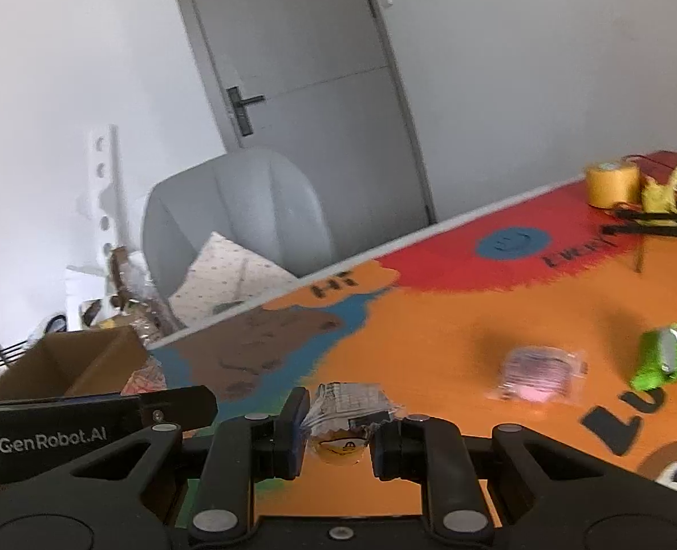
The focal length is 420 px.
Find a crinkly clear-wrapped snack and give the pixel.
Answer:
(345, 404)

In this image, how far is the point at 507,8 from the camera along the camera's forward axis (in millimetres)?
983

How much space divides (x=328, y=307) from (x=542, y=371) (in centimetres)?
26.4

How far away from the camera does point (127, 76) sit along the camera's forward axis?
156.3cm

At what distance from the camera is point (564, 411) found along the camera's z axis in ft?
0.778

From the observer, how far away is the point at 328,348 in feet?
1.281

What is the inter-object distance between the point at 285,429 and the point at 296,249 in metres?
0.985

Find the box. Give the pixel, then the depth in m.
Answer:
(61, 364), 0.361 m

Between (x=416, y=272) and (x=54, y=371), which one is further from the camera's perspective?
(x=416, y=272)

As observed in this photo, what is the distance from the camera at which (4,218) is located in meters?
1.578

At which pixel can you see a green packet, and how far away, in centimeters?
(662, 355), 21.3 centimeters

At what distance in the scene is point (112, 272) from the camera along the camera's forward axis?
1587mm

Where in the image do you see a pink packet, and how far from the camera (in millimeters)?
[540, 373], 242 millimeters

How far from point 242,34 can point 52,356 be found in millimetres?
1719

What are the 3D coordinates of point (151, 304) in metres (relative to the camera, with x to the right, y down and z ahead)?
(-0.770, 0.117, 1.646)

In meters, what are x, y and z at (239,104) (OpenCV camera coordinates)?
(-0.431, -0.749, 1.740)

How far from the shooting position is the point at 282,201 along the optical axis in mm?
1060

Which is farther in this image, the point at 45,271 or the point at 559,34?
the point at 45,271

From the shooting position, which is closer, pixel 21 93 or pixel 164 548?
pixel 164 548

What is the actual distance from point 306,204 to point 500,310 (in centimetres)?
73.2

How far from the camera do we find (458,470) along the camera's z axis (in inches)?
2.79
